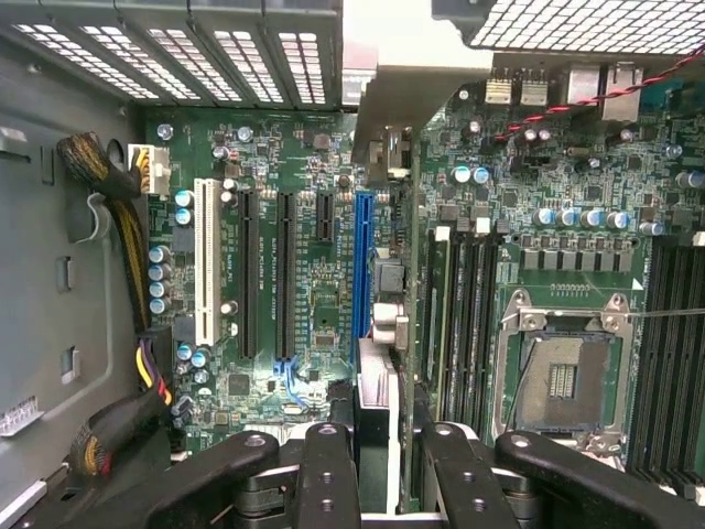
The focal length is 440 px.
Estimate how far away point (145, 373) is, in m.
0.204
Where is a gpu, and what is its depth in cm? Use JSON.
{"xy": [377, 403], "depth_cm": 11.9}
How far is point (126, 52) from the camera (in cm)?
15.1
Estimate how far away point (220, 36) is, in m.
0.135
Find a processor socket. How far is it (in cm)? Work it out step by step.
Location: (561, 380)
Endpoints: (494, 362), (628, 368)
Size in the image = √((628 − 494)² + (368 − 362)²) = 134 px
True size ≈ 7.8 cm
Depth = focal length × true size ÷ size in the image = 440 × 7.8 ÷ 134 = 25.6 cm
